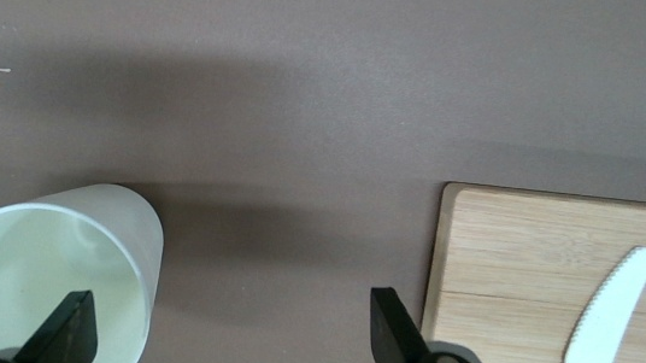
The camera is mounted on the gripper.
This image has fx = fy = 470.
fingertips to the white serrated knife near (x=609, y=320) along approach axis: 6.0 cm.
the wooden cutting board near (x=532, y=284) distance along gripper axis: 6.1 cm.
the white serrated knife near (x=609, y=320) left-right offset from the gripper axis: Right 18.4 cm.
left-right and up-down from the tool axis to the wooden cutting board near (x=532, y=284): Right 14.5 cm, then down 2.5 cm.
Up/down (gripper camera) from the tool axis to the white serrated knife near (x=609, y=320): Down.
